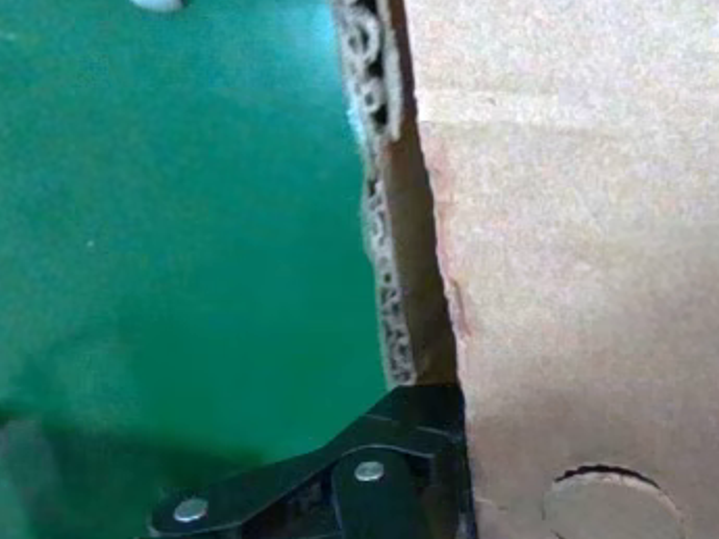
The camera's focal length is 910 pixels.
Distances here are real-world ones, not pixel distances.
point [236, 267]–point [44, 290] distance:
41 cm
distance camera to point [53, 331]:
166 cm
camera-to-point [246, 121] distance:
124 cm
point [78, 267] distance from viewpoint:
154 cm
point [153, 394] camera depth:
161 cm
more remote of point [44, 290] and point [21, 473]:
Point [21, 473]
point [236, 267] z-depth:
137 cm
